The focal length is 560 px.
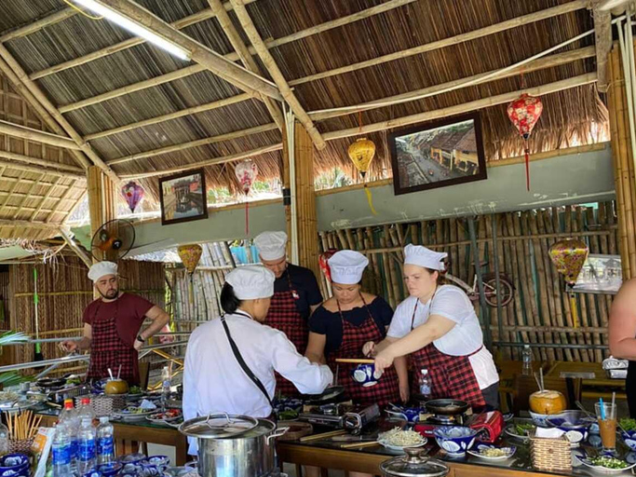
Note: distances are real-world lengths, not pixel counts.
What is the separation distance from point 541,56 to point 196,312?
7.09 meters

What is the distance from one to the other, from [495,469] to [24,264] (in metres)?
9.43

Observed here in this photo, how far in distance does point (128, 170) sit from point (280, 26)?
10.3 feet

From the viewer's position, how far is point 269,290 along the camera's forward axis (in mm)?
2468

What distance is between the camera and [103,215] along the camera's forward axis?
7090 mm

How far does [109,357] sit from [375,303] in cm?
203

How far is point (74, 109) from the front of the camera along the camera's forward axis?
6.60 metres

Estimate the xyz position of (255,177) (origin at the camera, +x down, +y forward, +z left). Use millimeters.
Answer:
(-674, 6132, 690)

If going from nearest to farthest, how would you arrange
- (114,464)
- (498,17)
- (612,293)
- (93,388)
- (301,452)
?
(114,464) < (301,452) < (93,388) < (498,17) < (612,293)

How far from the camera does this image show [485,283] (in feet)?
21.7

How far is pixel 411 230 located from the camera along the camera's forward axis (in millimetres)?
6902

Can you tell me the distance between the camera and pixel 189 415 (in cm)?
253

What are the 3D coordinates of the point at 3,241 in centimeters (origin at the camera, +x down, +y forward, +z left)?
(5, 906, 520)

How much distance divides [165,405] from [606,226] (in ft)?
16.4

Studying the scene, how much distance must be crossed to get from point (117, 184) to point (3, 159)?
1.36 m

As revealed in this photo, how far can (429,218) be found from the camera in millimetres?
5305

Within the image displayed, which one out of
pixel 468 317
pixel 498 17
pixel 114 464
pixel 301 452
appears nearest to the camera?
pixel 114 464

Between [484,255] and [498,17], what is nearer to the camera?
[498,17]

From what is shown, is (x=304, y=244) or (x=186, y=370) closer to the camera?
(x=186, y=370)

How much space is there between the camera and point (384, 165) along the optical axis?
237 inches

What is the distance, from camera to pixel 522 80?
5.00 m

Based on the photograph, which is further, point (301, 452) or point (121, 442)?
point (121, 442)

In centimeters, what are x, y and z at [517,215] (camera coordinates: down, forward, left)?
(-26, 649, -230)
